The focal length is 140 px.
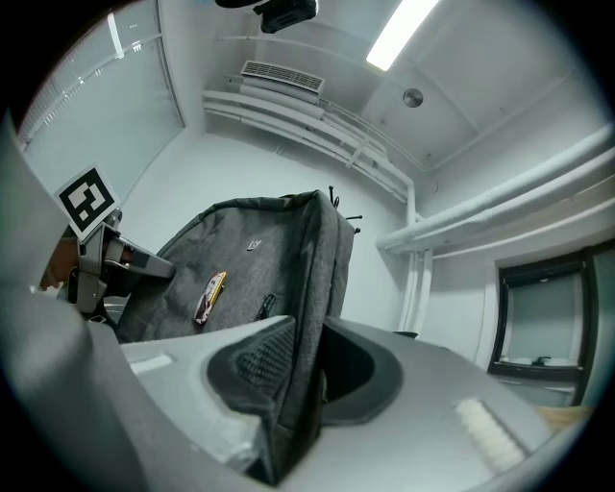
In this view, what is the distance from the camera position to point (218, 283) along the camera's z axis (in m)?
0.151

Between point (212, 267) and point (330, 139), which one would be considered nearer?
point (212, 267)

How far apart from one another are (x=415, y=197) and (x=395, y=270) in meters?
1.025

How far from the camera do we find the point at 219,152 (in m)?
1.416

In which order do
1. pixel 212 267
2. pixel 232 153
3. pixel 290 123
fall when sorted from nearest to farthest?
pixel 212 267, pixel 290 123, pixel 232 153

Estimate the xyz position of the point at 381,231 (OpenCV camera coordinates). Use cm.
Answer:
(97.1, -18.0, 179.3)

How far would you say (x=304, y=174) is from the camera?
1648 mm

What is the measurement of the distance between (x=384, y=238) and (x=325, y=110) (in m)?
1.681

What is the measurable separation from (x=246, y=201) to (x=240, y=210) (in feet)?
0.066

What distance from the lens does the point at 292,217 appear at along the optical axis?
0.644 ft

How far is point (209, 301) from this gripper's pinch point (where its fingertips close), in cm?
11.2

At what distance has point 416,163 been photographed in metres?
1.499

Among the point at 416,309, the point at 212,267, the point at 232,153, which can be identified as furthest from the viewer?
the point at 232,153

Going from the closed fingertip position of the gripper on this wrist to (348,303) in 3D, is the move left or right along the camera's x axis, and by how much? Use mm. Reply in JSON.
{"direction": "right", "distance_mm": 429}

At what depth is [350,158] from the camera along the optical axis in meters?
1.493

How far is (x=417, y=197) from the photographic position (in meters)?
1.611

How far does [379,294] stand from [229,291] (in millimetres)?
1789

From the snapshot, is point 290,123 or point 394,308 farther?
point 394,308

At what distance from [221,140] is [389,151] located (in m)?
2.153

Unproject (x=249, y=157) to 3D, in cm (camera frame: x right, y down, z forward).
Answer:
(-70.4, -104.5, 150.5)

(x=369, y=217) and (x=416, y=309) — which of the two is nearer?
(x=416, y=309)

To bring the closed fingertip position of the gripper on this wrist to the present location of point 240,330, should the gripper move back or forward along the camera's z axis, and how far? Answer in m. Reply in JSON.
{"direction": "back", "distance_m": 0.034}

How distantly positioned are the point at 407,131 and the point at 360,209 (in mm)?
1265

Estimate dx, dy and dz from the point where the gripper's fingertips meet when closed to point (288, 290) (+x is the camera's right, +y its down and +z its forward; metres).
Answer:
(-0.012, -0.008, 0.032)

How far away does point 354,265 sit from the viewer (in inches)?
61.46

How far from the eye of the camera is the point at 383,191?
196.9 cm

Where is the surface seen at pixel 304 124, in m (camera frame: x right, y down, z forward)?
(-0.048, -1.336, 1.338)
